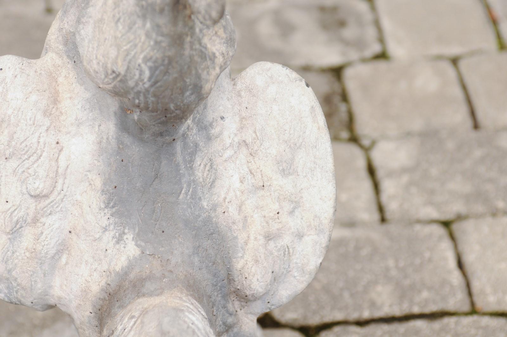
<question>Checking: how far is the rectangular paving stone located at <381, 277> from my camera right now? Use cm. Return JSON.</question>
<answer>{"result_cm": 96.7}</answer>
